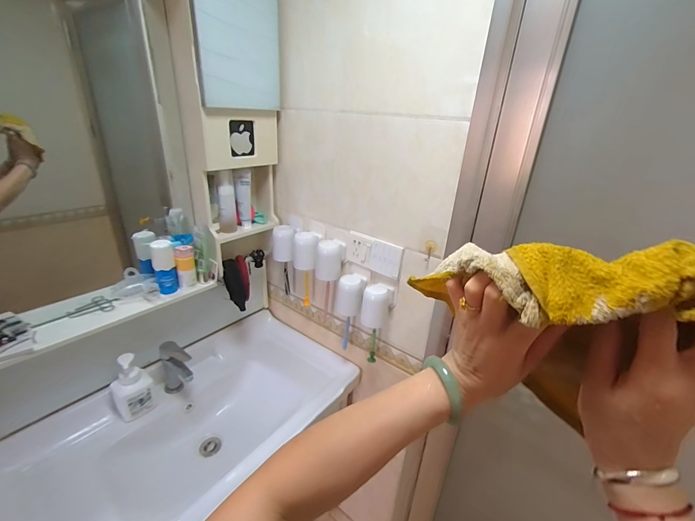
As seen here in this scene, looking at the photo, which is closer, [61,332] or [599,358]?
[599,358]

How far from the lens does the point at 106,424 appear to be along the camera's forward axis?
2.684 feet

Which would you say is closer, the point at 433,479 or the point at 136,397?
the point at 136,397

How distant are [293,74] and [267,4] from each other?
0.525 ft

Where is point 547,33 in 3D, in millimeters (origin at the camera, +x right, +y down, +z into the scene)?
(328, -371, 538)

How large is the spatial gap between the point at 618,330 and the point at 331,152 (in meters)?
0.779

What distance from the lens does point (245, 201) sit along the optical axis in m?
0.975

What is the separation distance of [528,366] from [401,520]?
1190mm

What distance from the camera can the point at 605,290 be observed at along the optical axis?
0.229 metres

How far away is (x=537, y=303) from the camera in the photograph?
234mm

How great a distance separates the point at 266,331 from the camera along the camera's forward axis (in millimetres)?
1180

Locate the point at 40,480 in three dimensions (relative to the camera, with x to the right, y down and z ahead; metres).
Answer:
(-0.685, 0.490, 0.733)

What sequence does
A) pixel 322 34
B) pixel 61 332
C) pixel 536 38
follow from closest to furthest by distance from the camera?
pixel 536 38
pixel 61 332
pixel 322 34

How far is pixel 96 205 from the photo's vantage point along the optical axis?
1.996 meters

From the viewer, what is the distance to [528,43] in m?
0.556

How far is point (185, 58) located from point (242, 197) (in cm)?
35.7

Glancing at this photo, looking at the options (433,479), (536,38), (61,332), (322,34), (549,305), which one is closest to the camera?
(549,305)

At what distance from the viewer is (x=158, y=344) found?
932mm

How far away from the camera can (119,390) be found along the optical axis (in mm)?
829

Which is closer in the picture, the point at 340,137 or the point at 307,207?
the point at 340,137

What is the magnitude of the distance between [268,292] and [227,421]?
1.454 feet

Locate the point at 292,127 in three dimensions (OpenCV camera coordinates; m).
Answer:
(-0.158, -0.385, 0.948)

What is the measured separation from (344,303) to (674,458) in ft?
2.430
